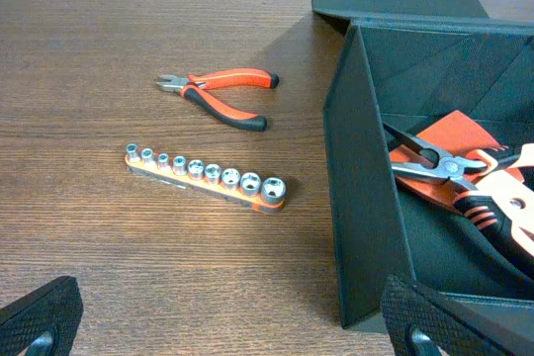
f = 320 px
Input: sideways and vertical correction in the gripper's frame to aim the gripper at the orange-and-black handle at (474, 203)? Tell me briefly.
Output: It's 16 centimeters to the right and 3 centimeters down.
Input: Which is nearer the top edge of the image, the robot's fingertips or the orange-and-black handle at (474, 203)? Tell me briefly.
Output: The orange-and-black handle at (474, 203) is nearer the top of the image than the robot's fingertips.
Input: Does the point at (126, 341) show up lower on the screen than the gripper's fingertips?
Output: Yes.
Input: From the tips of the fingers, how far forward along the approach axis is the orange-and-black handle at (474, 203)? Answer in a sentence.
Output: The approach-axis offset between the TCP and the orange-and-black handle at (474, 203) is 11 centimeters.
